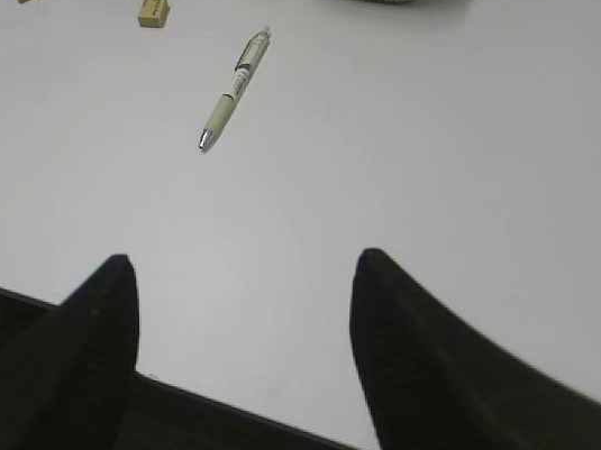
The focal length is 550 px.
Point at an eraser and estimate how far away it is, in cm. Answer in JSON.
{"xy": [155, 8], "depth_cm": 50.5}
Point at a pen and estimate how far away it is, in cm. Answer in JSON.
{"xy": [257, 45], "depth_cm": 47.9}
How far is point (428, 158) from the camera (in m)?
0.400
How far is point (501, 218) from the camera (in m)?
0.369
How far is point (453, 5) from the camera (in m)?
0.496
